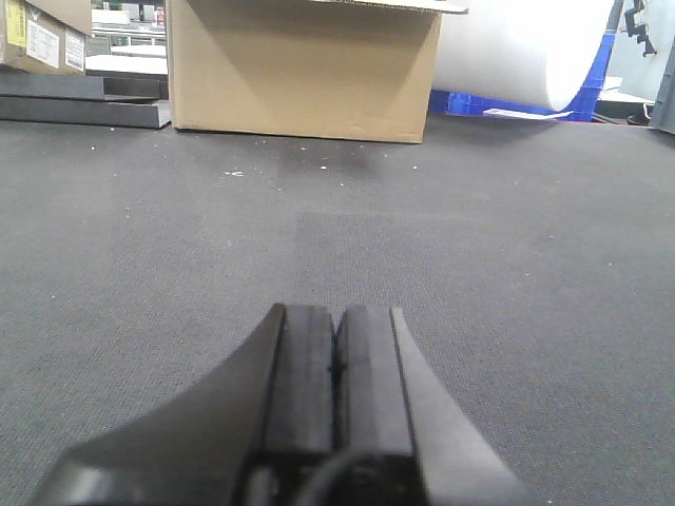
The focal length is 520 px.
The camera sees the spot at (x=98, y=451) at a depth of 63 mm.
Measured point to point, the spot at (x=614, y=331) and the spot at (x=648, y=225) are 293 mm apart.
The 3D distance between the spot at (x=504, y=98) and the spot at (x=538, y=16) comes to 192 mm.
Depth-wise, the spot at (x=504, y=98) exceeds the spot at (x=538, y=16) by 158 mm.
